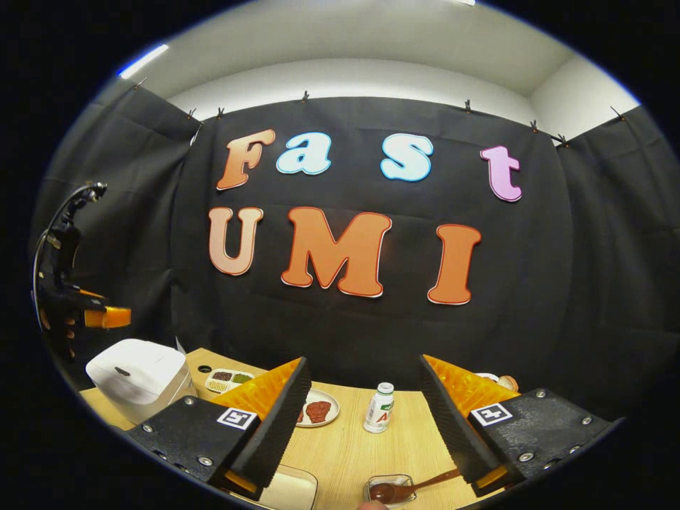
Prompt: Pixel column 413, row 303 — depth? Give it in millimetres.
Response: 779 millimetres

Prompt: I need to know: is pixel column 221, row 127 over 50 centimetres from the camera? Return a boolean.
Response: true

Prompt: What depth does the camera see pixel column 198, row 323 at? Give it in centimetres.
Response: 103.7 centimetres

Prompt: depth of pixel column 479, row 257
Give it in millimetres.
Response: 736 millimetres

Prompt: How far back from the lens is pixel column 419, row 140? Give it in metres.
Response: 0.811 metres

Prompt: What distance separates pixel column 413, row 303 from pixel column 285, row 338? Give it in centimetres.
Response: 54.6 centimetres

